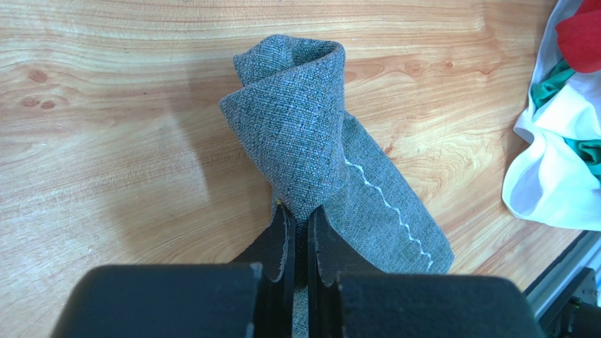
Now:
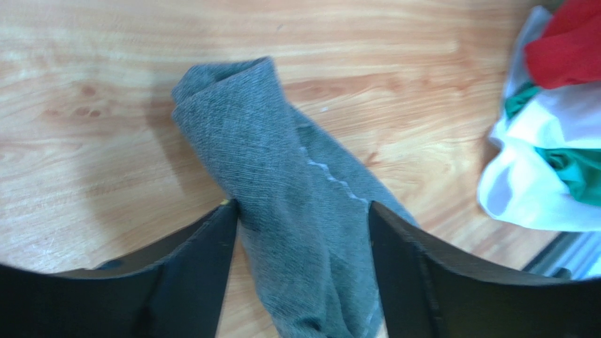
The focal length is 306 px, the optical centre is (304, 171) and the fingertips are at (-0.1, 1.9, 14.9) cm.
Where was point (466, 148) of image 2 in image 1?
[489, 140]
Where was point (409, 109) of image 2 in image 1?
[428, 96]
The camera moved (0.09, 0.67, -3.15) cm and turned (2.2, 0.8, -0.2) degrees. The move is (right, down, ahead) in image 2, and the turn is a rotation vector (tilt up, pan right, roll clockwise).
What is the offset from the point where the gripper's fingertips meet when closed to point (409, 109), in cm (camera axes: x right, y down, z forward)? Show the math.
Match in image 1: (428, 96)
Lens distortion: small, but the parallax is too slight for a reliable depth
Depth ≈ 28.3 cm
Right of the camera = (x − centre x) × depth ÷ focal length = (409 − 304) × 28.3 ÷ 306 = 9.7 cm
Down from the camera = (y − centre y) × depth ÷ focal length = (109 − 171) × 28.3 ÷ 306 = -5.7 cm
From the fingertips = (right, down, depth) − fingertips = (9.7, -5.7, 28.3) − (-0.1, 1.9, 14.9) = (9.8, -7.6, 13.4) cm
Would closing now pinch that exact spot? no
